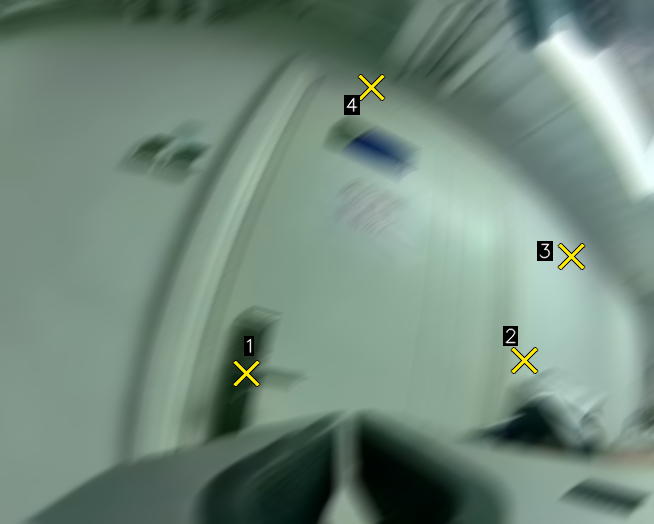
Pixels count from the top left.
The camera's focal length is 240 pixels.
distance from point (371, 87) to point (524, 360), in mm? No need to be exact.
1275 millimetres
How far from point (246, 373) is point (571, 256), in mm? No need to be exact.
1859 millimetres
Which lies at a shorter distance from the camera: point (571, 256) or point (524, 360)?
point (524, 360)
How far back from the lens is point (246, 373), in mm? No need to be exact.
462 millimetres
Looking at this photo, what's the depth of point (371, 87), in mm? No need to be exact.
900 millimetres
